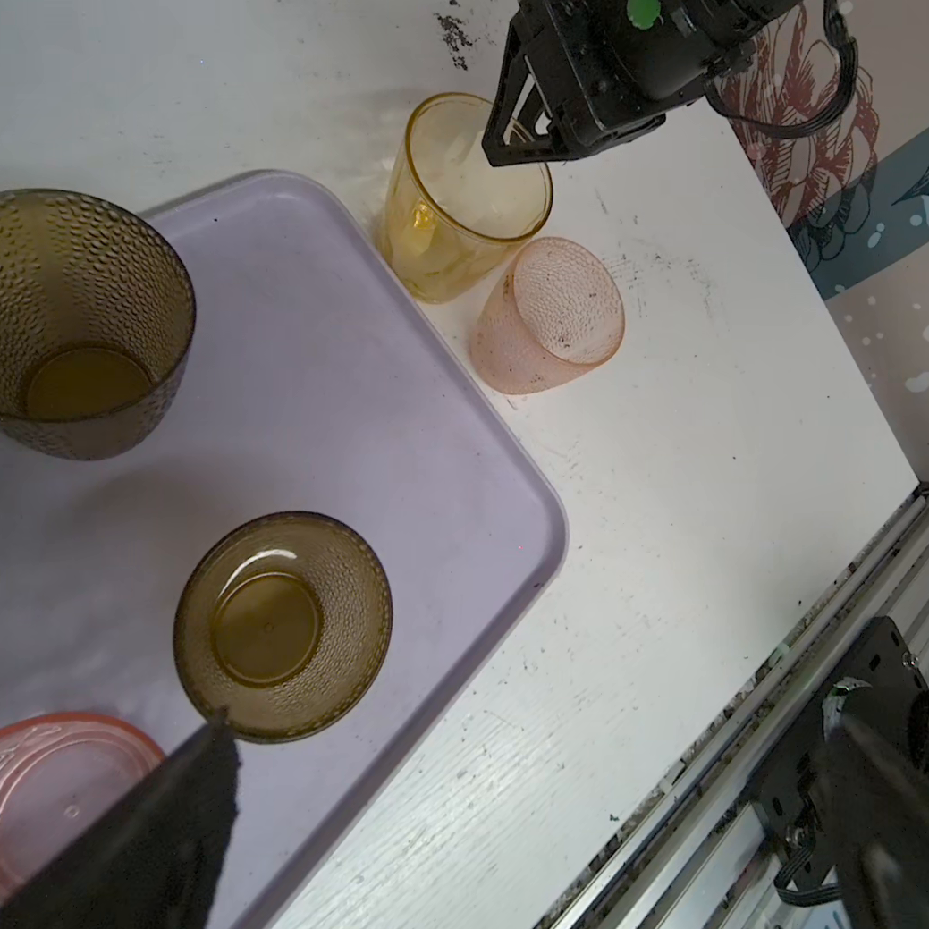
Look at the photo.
> Were the amber tumbler @ (44,290) moved across to the gripper's other side, would it appear right of the gripper in the image?
yes
> Does the left half of the photo contain more or less of the amber tumbler @ (44,290) than the right half?
more
